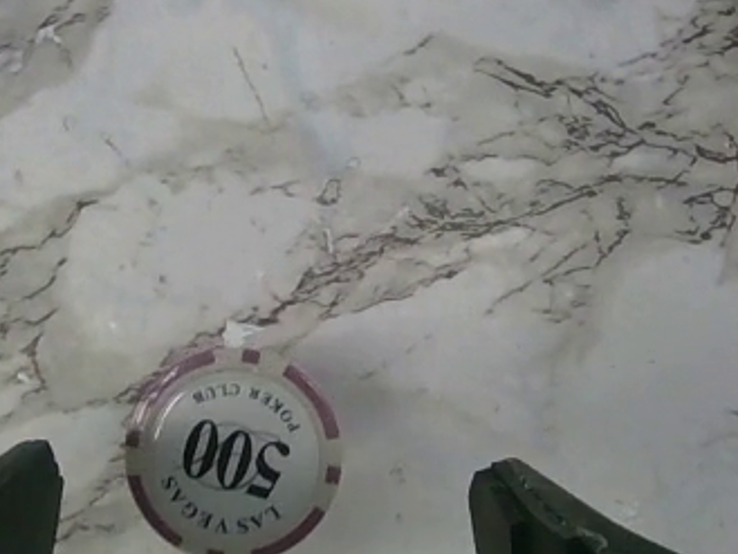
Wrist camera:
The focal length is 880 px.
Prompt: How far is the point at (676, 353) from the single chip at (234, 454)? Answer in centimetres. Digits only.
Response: 12.9

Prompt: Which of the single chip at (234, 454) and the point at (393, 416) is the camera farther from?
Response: point at (393, 416)

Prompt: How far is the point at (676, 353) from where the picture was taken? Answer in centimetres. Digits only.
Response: 23.3

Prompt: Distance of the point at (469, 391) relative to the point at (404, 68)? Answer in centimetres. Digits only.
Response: 8.5

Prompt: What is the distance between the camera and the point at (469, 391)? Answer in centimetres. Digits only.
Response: 22.8

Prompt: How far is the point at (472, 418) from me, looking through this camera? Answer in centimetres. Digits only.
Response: 22.8

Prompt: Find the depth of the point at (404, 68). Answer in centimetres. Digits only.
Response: 23.4

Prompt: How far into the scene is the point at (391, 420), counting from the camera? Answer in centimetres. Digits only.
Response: 22.6

